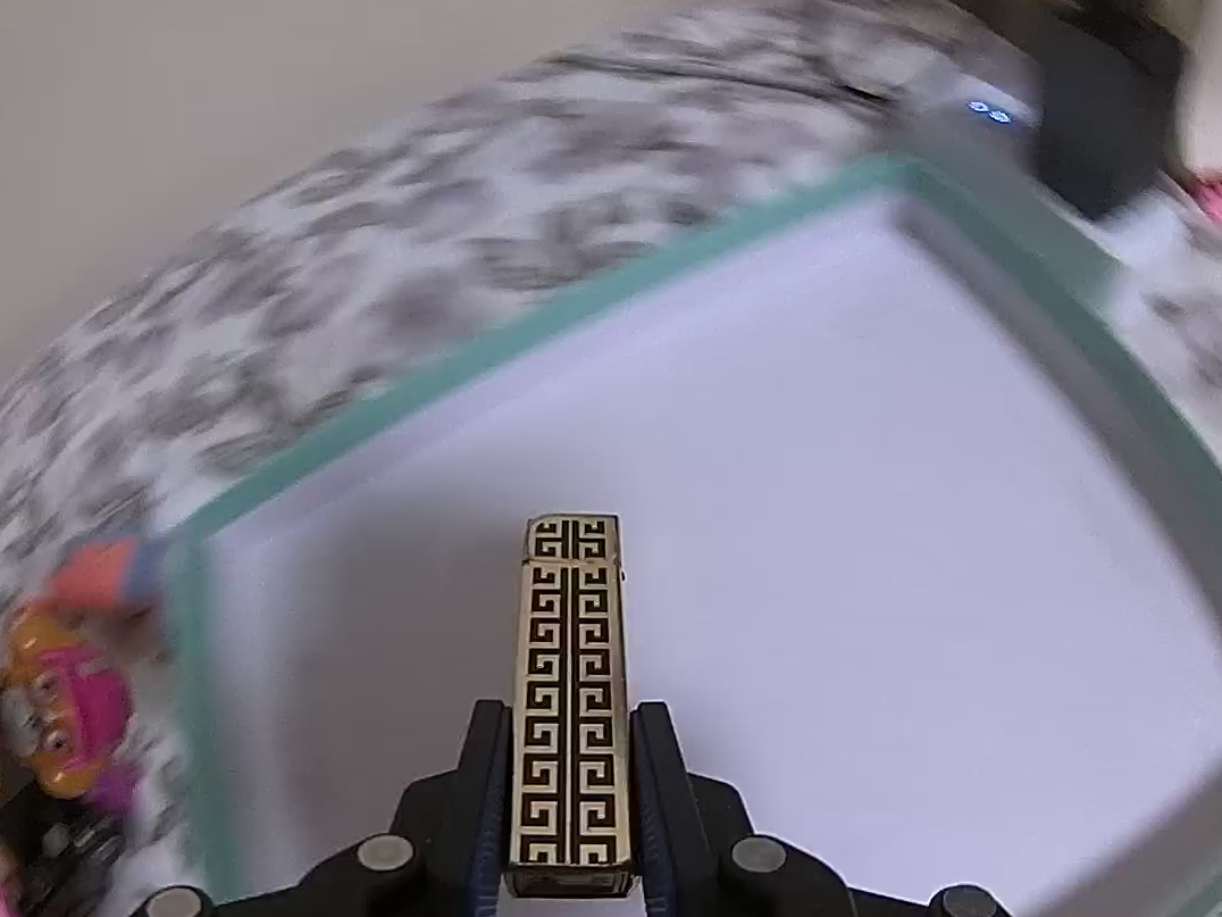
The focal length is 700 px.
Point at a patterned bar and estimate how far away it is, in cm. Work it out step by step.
Location: (572, 693)
Edge pixels: (513, 706), (627, 706)
Size in pixels = 627 − 513 = 114 px
Actual size ≈ 1.9 cm
Depth = focal length × actual size ÷ size in pixels = 700 × 1.9 ÷ 114 = 11.7 cm
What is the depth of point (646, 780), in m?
0.099
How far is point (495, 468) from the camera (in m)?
0.230
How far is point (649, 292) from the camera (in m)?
0.212
